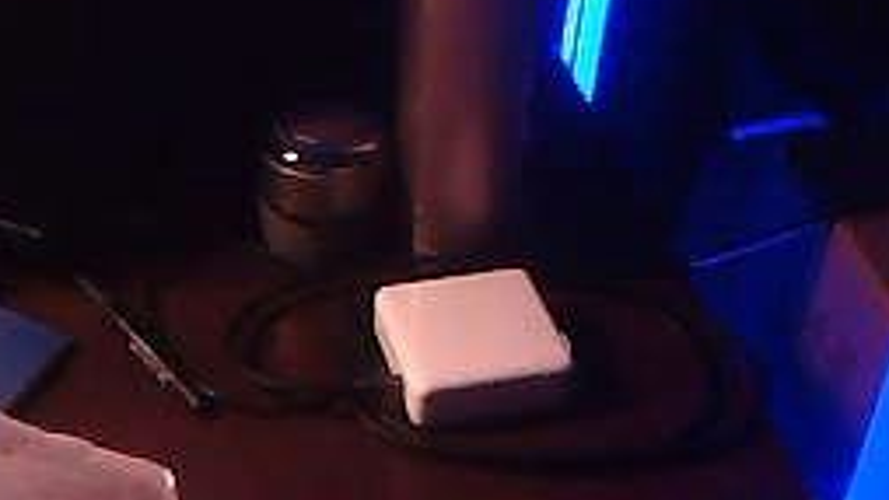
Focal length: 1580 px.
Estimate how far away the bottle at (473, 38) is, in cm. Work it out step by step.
Physical size ≈ 6.5 cm
Opposite edges: (400, 35), (536, 41)
Size in the image = √((536 − 400)² + (41 − 35)²) = 136 px
Distance = focal length × physical size / size in the image = 1580 × 6.5 / 136 = 75.5 cm
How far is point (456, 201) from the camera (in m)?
0.800
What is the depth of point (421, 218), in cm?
81.3
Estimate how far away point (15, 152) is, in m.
0.875
